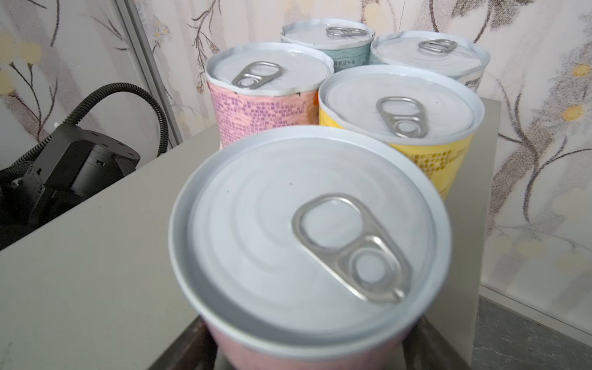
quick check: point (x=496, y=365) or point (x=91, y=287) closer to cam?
Between point (x=496, y=365) and point (x=91, y=287), the one more in the foreground is point (x=91, y=287).
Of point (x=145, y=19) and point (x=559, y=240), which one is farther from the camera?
Between point (x=559, y=240) and point (x=145, y=19), the object deeper in the scene is point (x=145, y=19).
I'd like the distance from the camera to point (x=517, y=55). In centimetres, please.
From the lens, point (x=517, y=55) is about 30 cm away.
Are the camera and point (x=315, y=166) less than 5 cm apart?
No.
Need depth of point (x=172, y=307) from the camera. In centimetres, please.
The camera depth at point (x=172, y=307) is 12 cm.
